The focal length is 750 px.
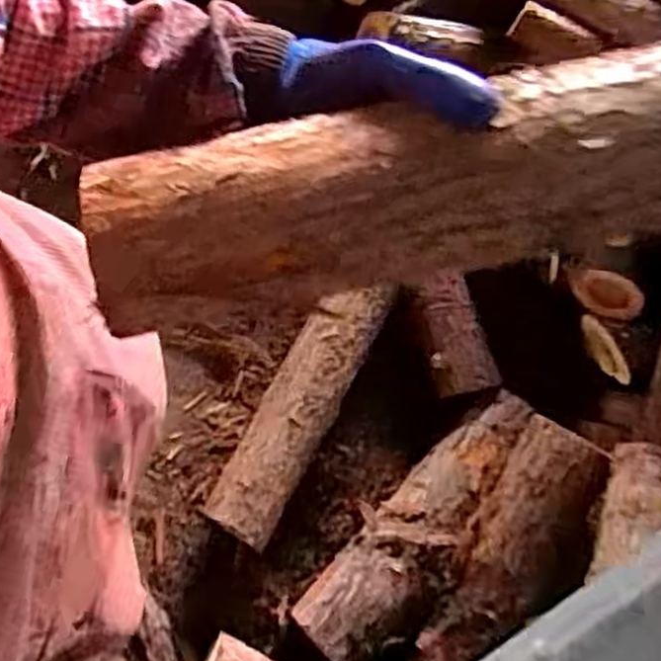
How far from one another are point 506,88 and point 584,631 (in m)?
0.329

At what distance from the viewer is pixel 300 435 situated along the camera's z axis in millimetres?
1307

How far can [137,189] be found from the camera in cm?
35.1

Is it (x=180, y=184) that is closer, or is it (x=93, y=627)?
(x=180, y=184)

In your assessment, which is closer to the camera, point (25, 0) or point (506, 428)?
point (25, 0)

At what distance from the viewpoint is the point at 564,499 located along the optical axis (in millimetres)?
1288

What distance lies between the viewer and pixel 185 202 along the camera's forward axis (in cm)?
35.1

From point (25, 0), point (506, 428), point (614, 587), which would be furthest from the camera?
point (506, 428)

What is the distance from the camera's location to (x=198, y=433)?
138.2 centimetres

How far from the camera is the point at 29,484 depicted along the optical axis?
0.451 meters

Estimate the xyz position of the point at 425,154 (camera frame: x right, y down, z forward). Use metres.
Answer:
(0.044, -0.084, 0.365)

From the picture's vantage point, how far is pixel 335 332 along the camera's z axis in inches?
53.38

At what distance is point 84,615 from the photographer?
61.2 centimetres

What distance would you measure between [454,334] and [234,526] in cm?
49.5

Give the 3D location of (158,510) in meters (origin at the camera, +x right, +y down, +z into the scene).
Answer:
(-0.297, 0.292, 1.332)

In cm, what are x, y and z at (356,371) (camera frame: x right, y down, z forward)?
(3.3, 5.8, 139.3)

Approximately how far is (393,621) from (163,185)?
1.073 m

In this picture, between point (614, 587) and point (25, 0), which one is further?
point (614, 587)

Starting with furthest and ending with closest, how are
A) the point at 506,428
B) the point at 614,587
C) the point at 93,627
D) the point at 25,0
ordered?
the point at 506,428 > the point at 93,627 > the point at 614,587 > the point at 25,0

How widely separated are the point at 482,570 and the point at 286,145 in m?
1.052

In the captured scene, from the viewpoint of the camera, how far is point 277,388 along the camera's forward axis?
1340 mm

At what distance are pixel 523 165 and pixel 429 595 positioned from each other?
1.043m

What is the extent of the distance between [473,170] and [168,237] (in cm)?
14.5
